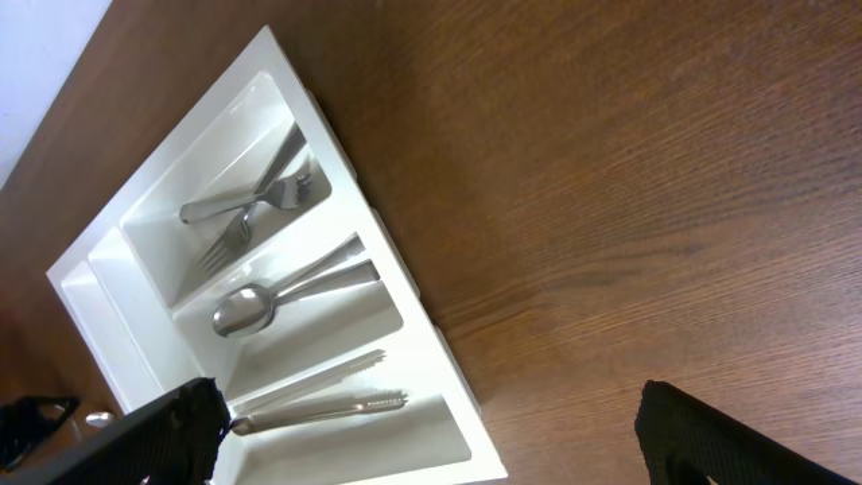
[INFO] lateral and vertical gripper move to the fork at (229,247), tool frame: 18.8 cm left, 10.4 cm down
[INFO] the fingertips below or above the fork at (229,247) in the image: below
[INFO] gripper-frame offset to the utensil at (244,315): 16.9 cm left, 15.6 cm down, 26.1 cm forward
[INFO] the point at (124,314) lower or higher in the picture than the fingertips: higher
